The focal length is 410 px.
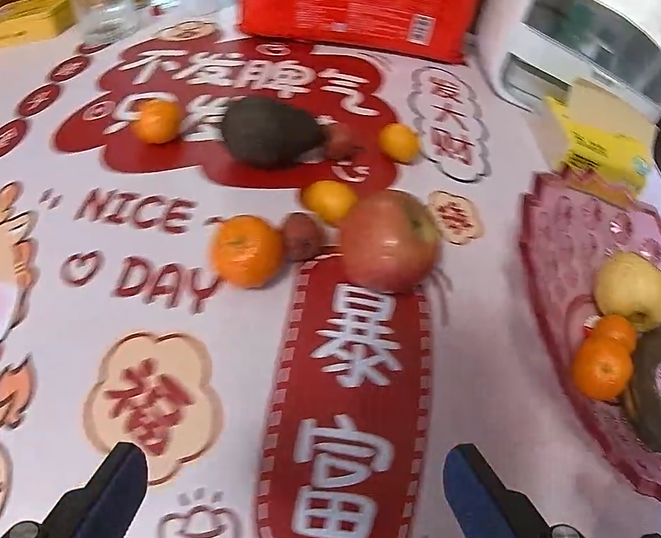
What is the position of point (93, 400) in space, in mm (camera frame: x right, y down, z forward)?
(-139, 73, 204)

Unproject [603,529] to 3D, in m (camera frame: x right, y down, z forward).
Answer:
(0.211, 0.177, 0.210)

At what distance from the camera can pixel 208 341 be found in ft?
0.78

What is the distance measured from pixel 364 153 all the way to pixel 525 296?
18.0 cm

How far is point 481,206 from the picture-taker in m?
0.35

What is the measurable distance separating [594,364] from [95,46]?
0.63 meters

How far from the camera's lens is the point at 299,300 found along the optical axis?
0.868ft

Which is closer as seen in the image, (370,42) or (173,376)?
(173,376)

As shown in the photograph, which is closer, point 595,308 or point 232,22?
point 595,308

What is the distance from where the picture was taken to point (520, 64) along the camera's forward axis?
16.63 inches

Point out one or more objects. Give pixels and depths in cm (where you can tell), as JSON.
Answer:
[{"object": "red apple", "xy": [387, 249], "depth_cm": 24.0}, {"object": "flat yellow box", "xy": [25, 20]}, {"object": "white appliance", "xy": [596, 37]}, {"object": "dark avocado", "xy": [270, 134], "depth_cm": 29.2}, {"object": "pink scalloped fruit plate", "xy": [549, 286]}]

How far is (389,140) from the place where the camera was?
0.34 meters

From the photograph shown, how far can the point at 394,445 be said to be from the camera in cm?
22.4

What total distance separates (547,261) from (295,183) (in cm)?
20.3

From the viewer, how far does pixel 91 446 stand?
190 millimetres

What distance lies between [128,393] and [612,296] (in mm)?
354

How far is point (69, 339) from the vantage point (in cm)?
22.1
